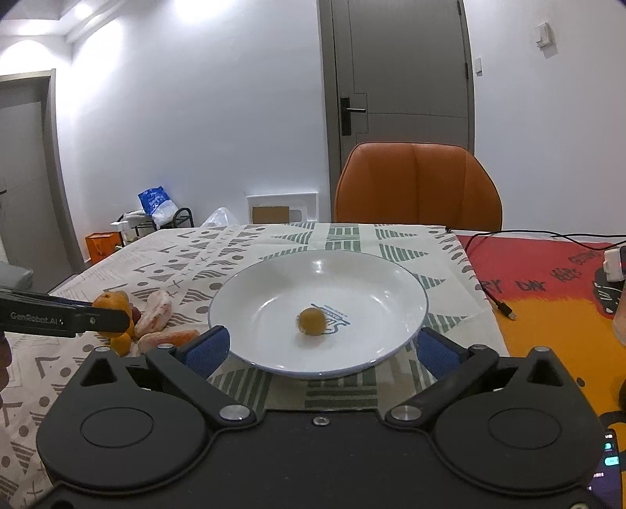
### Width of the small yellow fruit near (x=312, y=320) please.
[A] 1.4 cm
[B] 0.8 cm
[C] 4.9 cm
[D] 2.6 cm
D

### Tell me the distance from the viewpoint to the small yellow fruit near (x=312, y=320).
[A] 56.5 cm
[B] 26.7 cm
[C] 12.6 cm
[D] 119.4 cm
B

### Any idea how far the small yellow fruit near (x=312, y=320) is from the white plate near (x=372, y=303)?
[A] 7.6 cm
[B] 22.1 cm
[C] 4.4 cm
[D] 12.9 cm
A

